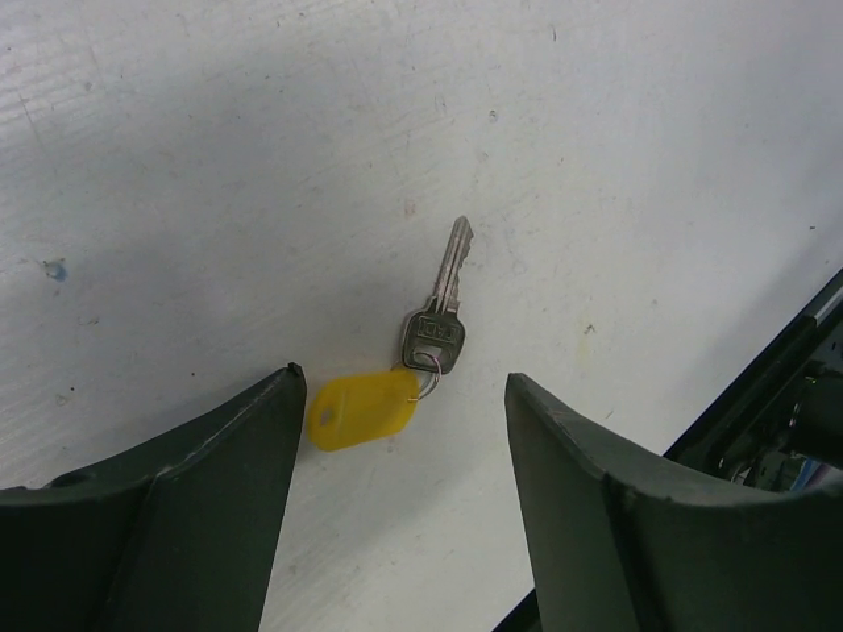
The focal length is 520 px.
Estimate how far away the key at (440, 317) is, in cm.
17.4
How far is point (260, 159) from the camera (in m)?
0.13
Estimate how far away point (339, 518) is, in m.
0.17
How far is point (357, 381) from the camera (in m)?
0.15
